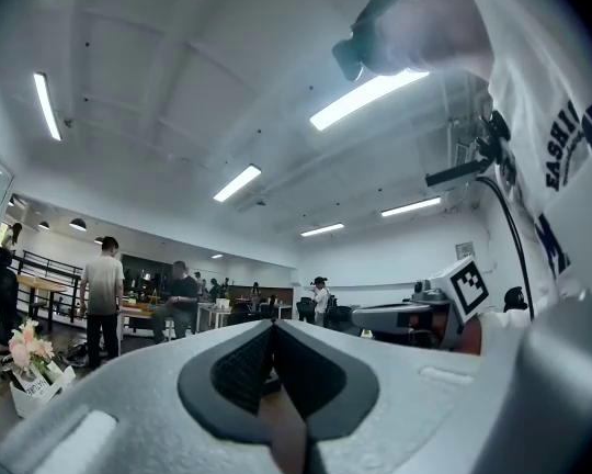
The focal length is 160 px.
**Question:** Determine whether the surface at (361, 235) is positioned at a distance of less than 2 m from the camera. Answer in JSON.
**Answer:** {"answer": false}

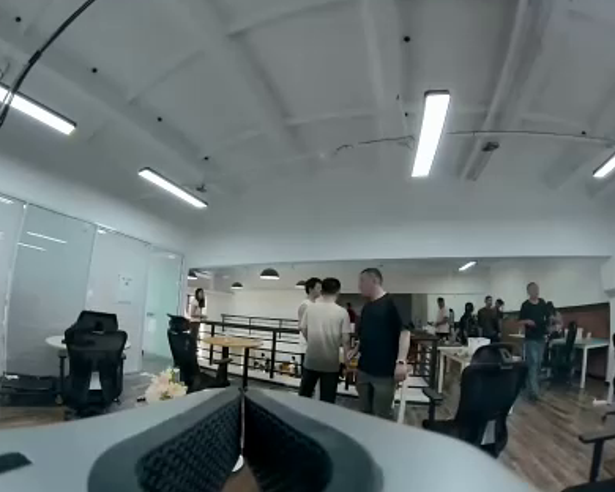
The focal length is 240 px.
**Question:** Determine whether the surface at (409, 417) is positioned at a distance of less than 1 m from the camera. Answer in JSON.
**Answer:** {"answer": false}

